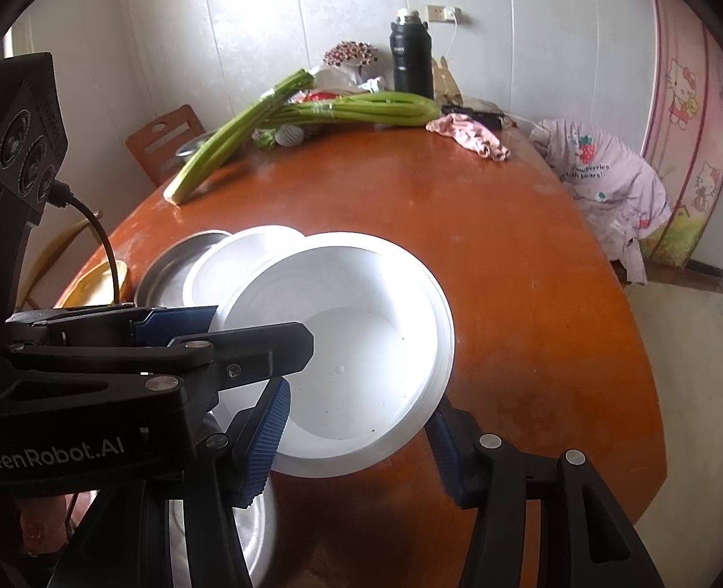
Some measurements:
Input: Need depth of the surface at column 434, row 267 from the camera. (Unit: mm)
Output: 273 mm.
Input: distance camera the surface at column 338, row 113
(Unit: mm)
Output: 536 mm.
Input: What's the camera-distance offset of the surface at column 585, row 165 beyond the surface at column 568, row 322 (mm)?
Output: 606 mm.
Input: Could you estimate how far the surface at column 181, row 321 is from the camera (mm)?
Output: 119 mm.
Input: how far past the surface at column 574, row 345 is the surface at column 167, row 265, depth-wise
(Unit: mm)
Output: 117 mm.
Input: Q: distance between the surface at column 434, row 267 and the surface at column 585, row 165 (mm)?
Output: 1072 mm.
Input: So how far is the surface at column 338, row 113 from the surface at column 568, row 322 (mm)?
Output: 561 mm.
